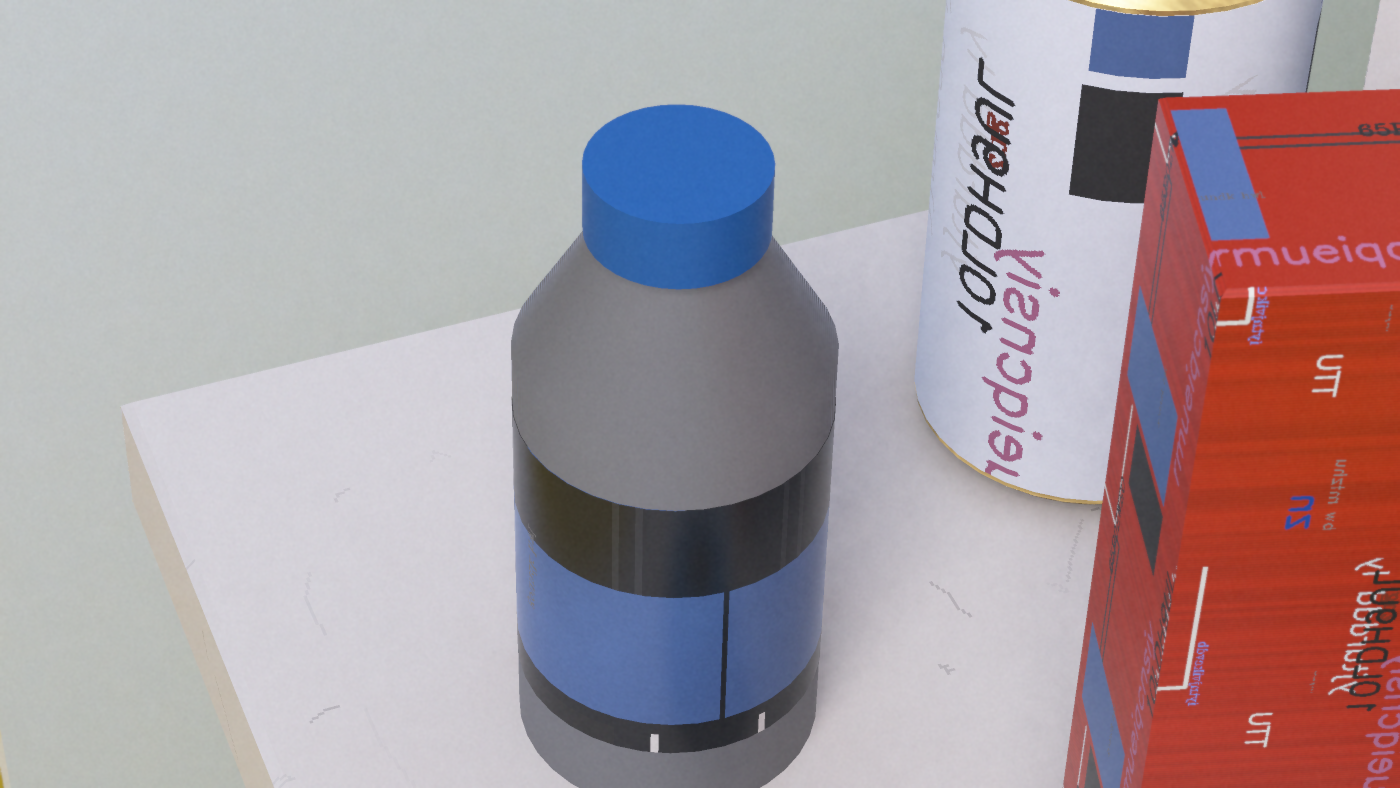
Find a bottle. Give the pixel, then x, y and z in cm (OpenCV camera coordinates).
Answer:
(672,469), at (-0.4, 1.2, 52.6)

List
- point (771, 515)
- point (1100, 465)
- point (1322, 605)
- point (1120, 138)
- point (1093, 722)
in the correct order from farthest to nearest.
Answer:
point (1100, 465)
point (1120, 138)
point (771, 515)
point (1093, 722)
point (1322, 605)

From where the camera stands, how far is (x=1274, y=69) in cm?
57.6

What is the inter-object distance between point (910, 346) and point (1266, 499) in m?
0.250

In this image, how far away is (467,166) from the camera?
3.155ft

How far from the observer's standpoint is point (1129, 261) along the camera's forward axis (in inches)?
23.37

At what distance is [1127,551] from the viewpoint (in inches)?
18.23

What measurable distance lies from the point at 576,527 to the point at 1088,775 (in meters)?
0.096

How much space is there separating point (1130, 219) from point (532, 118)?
1.296 feet

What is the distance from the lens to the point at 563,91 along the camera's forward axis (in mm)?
957

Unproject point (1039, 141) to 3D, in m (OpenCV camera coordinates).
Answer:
(0.059, -0.044, 0.582)

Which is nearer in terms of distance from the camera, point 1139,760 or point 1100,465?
point 1139,760

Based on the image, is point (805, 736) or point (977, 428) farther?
point (977, 428)

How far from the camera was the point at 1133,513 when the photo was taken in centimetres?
45.8

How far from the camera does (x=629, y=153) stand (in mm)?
520

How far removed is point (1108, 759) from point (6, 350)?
52.8 centimetres

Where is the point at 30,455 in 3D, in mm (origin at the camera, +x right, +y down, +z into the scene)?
(-194, 18, 969)

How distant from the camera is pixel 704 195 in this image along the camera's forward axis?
513 mm
